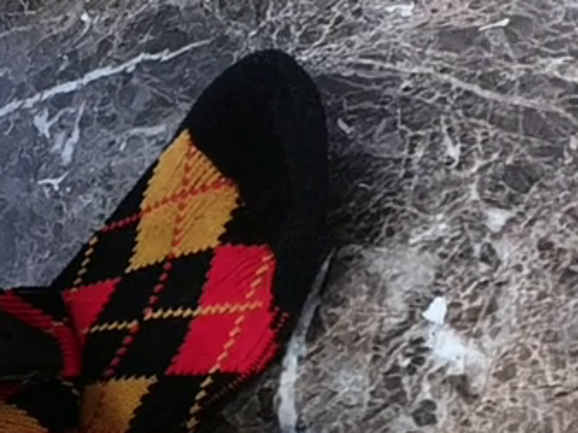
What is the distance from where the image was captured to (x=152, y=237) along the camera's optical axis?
0.551ft

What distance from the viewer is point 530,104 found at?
0.135m

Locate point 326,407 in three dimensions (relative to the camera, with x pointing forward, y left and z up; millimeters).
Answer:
(132, -9, -44)

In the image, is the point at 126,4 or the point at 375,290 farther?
the point at 126,4

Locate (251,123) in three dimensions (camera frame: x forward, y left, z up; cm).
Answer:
(14.9, 0.9, 2.4)

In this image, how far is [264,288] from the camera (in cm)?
14.1

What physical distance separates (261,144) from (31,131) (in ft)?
0.455

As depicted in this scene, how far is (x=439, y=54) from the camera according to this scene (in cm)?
15.3

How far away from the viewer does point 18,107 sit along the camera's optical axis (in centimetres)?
25.3

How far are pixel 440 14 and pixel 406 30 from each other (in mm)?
11

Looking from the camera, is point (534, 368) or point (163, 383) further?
point (163, 383)

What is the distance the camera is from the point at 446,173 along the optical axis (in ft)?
0.458

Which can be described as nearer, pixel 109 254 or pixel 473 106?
pixel 473 106

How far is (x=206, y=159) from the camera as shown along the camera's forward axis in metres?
0.158

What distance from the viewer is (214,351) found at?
0.144 meters

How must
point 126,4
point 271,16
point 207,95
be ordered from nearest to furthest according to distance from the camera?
1. point 207,95
2. point 271,16
3. point 126,4

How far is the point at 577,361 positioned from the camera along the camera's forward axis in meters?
0.110

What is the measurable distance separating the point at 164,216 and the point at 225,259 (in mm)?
26

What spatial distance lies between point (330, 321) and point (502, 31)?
0.288 ft

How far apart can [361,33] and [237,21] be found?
5.0 centimetres

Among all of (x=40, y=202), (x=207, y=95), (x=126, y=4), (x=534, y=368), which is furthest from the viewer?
(x=126, y=4)

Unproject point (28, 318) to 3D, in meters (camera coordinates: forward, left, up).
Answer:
(0.166, 0.079, -0.031)

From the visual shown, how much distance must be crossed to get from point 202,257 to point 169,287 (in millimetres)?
14
